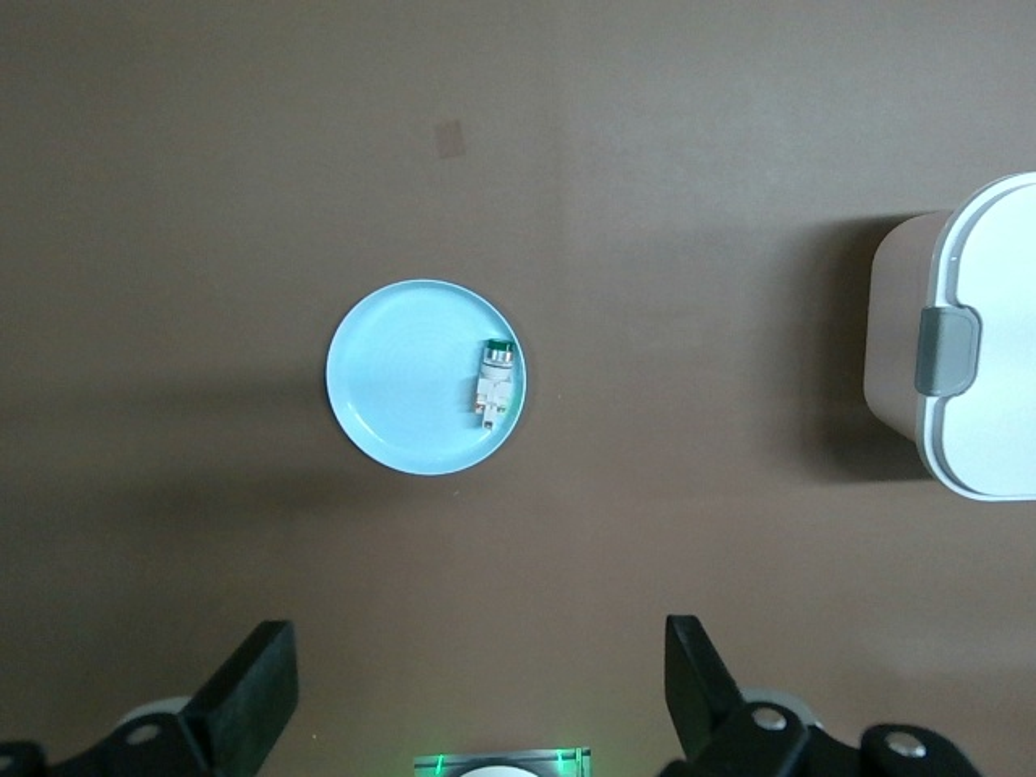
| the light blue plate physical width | 7.4 in |
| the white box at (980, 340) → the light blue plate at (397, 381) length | 18.5 in |
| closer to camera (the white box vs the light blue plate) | the white box |
